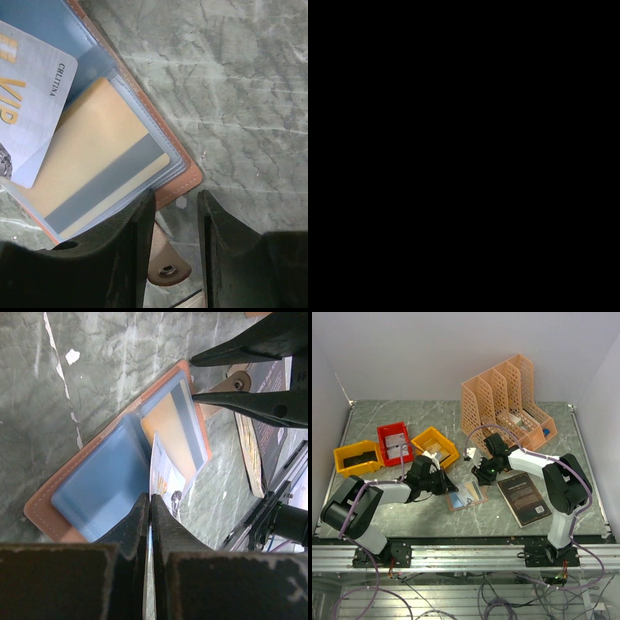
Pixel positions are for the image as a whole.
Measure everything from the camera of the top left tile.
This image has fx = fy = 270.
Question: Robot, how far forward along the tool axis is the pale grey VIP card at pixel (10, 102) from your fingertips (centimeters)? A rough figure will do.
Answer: Approximately 2 centimeters

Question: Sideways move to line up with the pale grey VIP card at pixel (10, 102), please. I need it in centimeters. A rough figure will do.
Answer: 8 centimeters to the left

